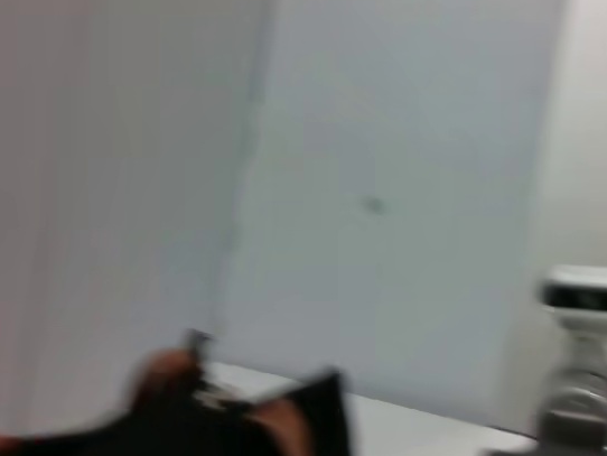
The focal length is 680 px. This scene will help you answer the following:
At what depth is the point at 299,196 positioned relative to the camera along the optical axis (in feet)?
3.230

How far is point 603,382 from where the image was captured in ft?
2.137

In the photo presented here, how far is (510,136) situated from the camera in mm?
878

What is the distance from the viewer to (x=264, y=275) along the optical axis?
1.011 metres

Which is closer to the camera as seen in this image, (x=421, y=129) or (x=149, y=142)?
(x=149, y=142)

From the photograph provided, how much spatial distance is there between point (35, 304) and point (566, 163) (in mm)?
1258

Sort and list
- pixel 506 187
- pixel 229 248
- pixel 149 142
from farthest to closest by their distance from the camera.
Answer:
1. pixel 229 248
2. pixel 506 187
3. pixel 149 142

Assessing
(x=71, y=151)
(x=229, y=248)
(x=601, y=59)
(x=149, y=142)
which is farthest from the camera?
(x=601, y=59)

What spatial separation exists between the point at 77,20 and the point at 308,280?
1.668ft

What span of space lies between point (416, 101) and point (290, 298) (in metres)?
0.332

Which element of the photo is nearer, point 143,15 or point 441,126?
point 143,15

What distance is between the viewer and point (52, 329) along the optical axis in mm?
653

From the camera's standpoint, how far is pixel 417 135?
91.9 cm

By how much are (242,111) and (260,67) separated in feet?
0.229

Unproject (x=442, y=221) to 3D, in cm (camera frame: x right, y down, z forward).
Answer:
(18.6, -0.9, 91.4)

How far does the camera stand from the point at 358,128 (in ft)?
3.106

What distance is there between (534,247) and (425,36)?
800 millimetres

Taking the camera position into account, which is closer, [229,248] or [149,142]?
[149,142]

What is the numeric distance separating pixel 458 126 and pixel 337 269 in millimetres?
258

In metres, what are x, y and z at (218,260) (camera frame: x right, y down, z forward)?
(-0.126, 0.048, 1.012)

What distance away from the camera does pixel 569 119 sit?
5.028 feet

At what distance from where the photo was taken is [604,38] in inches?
58.82

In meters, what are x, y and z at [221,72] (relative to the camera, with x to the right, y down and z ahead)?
(-0.108, -0.206, 0.895)
